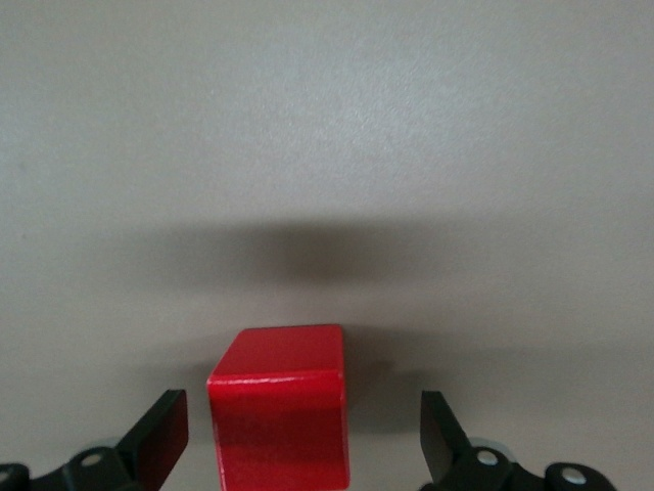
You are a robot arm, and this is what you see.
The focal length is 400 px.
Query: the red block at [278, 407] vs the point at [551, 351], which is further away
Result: The point at [551, 351]
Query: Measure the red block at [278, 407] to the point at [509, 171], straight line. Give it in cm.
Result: 12.5 cm
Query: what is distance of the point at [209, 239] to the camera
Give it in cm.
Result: 16.5 cm
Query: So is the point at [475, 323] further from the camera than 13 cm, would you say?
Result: Yes
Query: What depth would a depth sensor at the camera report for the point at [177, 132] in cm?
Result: 15.8 cm
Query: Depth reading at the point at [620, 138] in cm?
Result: 15.5 cm
